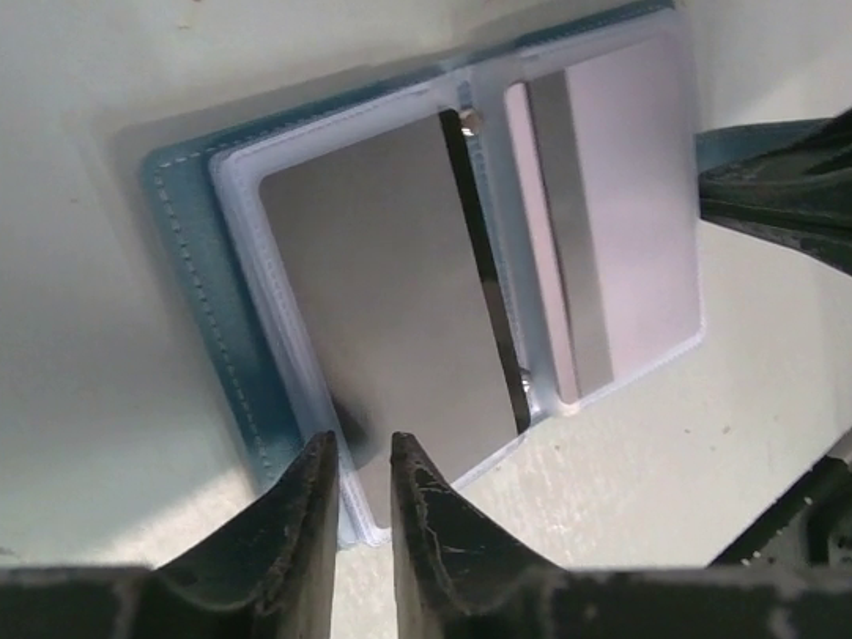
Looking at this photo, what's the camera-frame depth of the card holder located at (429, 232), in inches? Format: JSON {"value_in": 6.2}
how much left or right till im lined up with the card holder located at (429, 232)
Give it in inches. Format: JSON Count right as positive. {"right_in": 0.6}
